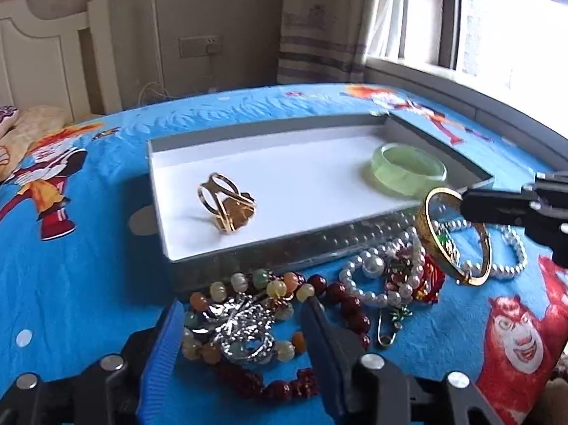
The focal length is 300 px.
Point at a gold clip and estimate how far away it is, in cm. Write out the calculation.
Position in the image: (234, 212)
Edges: (208, 211), (239, 192)
Apparent size = sqrt((239 - 208)^2 + (211 - 192)^2) = 36 px
Physical size: about 2.5 cm
Depth = focal length * physical size / apparent size = 300 * 2.5 / 36 = 20.8 cm
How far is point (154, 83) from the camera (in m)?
1.063
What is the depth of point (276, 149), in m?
0.307
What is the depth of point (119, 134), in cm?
38.0
